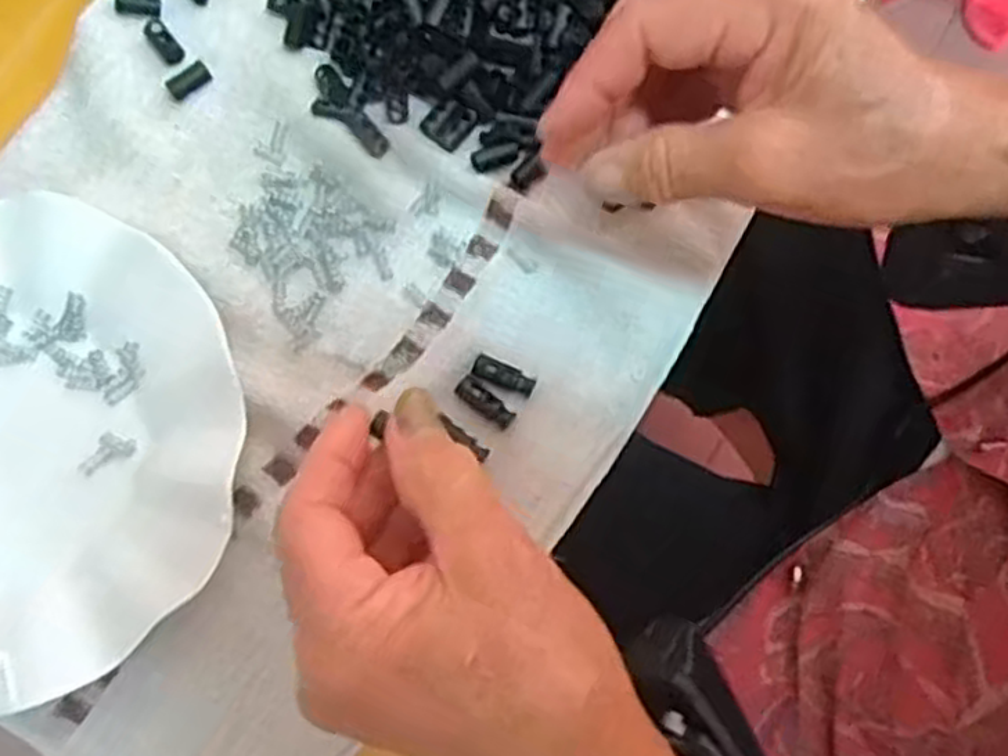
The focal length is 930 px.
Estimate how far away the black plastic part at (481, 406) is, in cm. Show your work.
Edge pixels: (458, 382), (510, 425)
True size ~ 2.5 cm
Size in the image = sqrt((510 - 458)**2 + (425 - 382)**2) = 67 px
Depth = focal length * true size / size in the image = 930 * 2.5 / 67 = 34.7 cm
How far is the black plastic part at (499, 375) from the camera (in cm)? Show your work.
Edge pixels: (473, 363), (534, 388)
True size ~ 2.5 cm
Size in the image = sqrt((534 - 473)**2 + (388 - 363)**2) = 66 px
Depth = focal length * true size / size in the image = 930 * 2.5 / 66 = 35.2 cm
